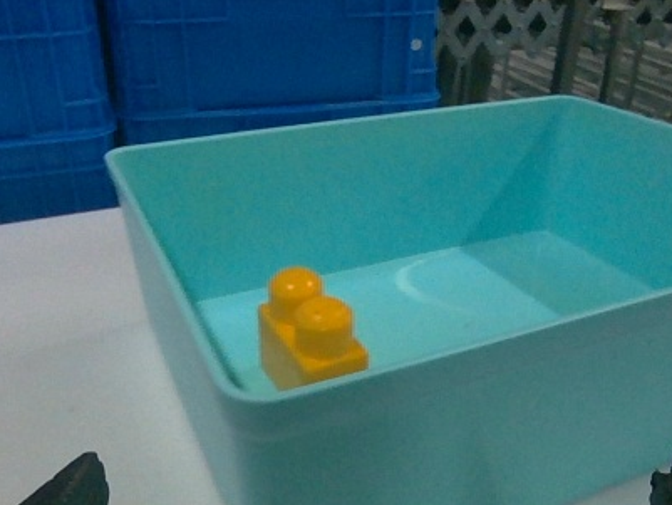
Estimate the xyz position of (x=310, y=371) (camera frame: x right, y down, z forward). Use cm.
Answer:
(-1.1, 5.0, 28.2)

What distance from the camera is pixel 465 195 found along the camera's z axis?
1.509ft

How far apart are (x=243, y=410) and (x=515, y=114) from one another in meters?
0.340

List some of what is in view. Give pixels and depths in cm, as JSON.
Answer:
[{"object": "blue box", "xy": [485, 443], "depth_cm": 21.7}, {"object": "orange-yellow block", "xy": [310, 327], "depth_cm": 28.2}]

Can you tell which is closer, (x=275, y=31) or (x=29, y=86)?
(x=29, y=86)

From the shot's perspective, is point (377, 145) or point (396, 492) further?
point (377, 145)

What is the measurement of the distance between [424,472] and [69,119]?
1.513ft

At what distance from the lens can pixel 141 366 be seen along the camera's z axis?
356mm

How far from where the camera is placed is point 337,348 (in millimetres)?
284

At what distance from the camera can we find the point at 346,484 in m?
0.198

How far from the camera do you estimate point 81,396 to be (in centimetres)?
33.5

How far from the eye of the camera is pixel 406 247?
45.8 cm

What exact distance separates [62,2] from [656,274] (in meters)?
0.463

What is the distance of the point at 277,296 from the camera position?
30.8 centimetres

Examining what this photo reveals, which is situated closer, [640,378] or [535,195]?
[640,378]

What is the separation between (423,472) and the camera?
211 mm

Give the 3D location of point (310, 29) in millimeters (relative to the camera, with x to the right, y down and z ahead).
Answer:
(-22, -198, 620)

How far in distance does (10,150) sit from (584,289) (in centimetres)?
44.6
